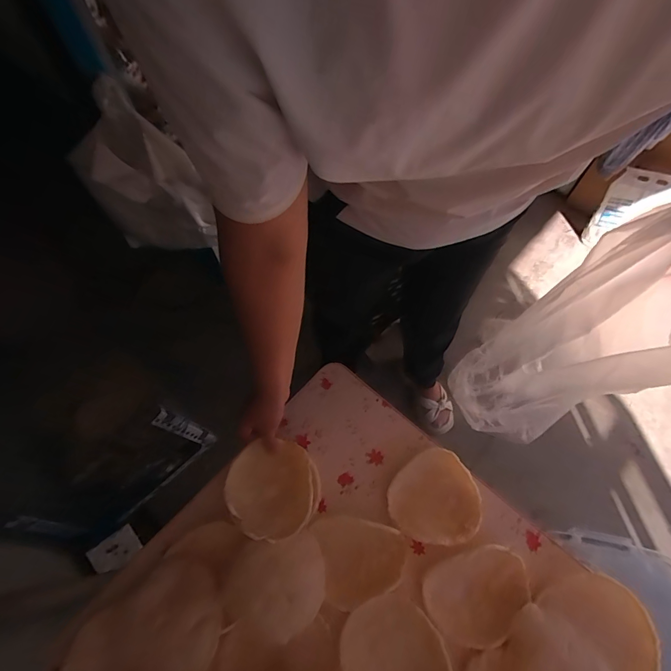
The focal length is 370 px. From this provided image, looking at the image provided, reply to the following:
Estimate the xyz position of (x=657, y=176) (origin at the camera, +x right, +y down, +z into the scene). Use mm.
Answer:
(1075, -530, 1244)

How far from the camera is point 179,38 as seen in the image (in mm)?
169

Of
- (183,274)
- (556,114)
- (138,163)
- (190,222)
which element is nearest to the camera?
(556,114)

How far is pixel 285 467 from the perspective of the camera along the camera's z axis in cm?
54.7

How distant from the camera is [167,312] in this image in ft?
4.380

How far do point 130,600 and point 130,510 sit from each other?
0.539m

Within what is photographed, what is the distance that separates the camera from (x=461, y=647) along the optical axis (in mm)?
483

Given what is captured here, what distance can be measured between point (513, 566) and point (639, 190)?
1349 millimetres

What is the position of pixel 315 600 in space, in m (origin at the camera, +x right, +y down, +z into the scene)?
(-0.026, 0.340, 0.479)

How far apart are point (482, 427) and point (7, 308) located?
89.7 centimetres

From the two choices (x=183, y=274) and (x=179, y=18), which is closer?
(x=179, y=18)

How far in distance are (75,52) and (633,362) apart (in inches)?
34.54

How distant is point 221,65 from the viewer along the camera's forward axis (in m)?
0.177

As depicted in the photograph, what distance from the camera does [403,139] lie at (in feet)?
0.746

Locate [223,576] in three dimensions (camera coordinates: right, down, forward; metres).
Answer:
(-0.149, 0.320, 0.496)

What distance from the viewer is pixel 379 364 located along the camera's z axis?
3.957 feet

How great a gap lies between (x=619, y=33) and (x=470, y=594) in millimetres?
614

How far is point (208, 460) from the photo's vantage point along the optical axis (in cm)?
107.7

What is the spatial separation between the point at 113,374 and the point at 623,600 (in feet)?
4.295

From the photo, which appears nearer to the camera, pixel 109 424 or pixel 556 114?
pixel 556 114

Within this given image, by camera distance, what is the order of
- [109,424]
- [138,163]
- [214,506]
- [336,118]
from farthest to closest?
[109,424], [138,163], [214,506], [336,118]

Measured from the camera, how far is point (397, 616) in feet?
1.595

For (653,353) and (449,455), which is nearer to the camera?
(653,353)
